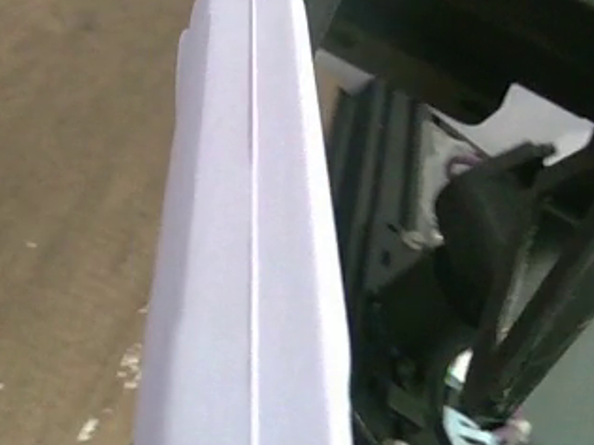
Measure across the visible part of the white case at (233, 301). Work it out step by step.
Physical size ≈ 1.7 cm
Edge pixels: (151, 301), (342, 301)
Apparent size = 342 - 151 = 191 px
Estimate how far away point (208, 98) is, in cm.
8.6
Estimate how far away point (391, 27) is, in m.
0.190
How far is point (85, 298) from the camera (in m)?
0.368
